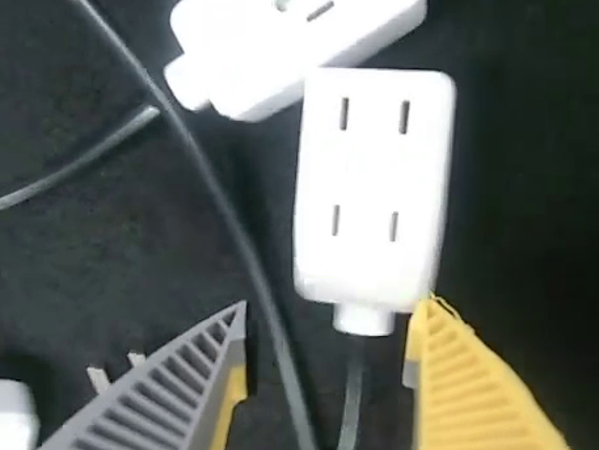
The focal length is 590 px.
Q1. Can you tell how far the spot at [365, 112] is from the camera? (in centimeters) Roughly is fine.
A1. about 12 cm

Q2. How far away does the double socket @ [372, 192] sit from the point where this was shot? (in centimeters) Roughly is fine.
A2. about 12 cm

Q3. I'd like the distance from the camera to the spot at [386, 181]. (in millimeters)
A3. about 120 mm

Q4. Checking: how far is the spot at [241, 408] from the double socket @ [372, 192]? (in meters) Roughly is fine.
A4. about 0.07 m

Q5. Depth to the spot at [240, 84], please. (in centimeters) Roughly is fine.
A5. about 13 cm

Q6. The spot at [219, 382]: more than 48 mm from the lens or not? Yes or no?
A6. yes

